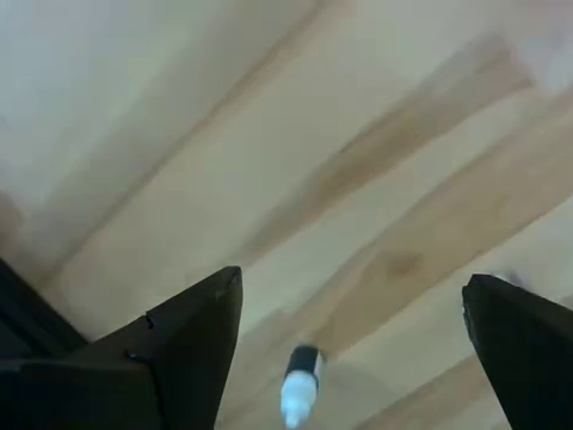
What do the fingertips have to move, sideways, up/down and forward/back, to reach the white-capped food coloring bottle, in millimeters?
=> That's 21 mm left, 88 mm down and 56 mm forward.
